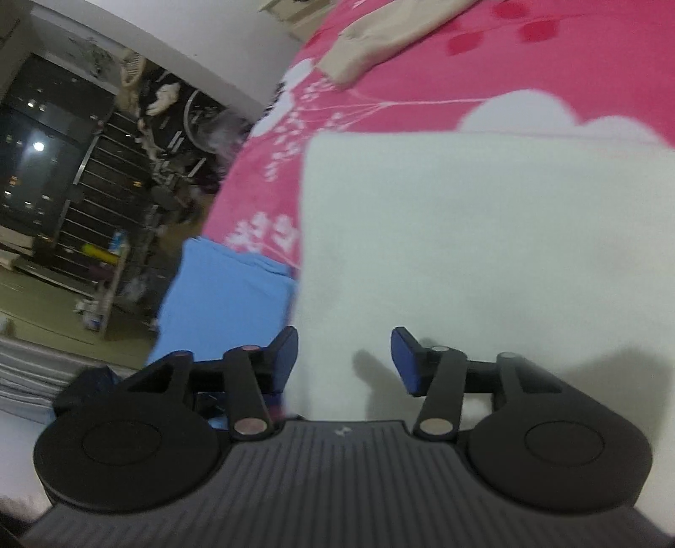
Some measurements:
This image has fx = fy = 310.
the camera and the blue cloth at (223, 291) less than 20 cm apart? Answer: No.
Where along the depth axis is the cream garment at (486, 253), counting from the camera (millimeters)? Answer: 149 mm.
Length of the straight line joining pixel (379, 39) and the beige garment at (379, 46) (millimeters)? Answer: 22 mm.
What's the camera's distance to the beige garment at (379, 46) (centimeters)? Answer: 29.6 cm.
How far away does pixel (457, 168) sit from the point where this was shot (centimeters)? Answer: 16.9 cm.
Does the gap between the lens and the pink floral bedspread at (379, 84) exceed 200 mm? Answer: Yes.
